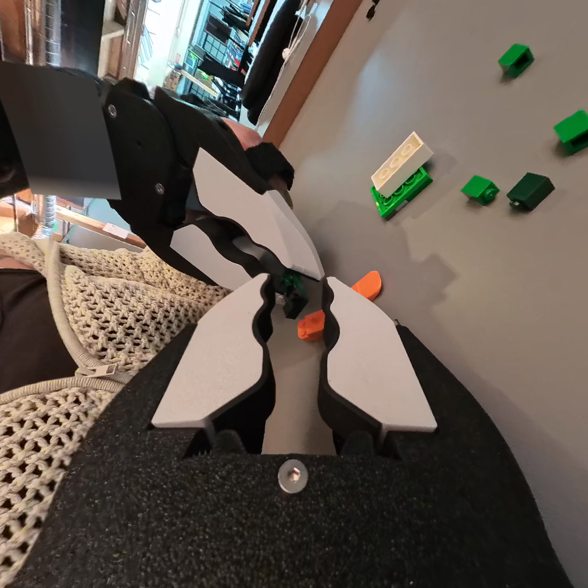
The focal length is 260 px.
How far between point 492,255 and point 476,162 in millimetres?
52

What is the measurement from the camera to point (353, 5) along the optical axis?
0.329m

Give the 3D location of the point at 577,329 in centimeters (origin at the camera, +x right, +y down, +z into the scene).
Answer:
(8.7, 1.1, 7.8)

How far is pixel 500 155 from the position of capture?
0.383 ft

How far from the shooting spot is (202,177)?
13.9 centimetres

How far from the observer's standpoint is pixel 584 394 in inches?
2.88

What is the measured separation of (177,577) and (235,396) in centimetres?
3.4

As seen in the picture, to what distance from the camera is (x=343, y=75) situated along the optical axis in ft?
0.985

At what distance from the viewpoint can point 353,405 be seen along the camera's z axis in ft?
0.216

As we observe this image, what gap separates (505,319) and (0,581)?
25.0 centimetres

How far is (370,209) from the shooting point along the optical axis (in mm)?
182

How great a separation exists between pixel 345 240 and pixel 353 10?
350 mm

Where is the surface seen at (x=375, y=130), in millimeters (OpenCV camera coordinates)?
(65, -131, 209)

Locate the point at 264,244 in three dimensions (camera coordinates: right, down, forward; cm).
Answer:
(-1.6, -2.7, 14.2)

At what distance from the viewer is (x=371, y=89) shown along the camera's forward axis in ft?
0.774

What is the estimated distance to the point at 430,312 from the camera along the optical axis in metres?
0.120

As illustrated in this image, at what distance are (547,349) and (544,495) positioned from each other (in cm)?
4.2

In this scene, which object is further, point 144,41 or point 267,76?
point 144,41

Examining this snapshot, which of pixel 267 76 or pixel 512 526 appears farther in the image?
pixel 267 76

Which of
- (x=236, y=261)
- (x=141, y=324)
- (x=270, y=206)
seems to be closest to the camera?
(x=270, y=206)

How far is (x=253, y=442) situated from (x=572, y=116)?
243 millimetres

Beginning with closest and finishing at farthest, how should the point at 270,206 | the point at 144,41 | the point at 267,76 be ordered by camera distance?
the point at 270,206 → the point at 267,76 → the point at 144,41

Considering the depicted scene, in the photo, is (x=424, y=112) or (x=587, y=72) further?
(x=424, y=112)
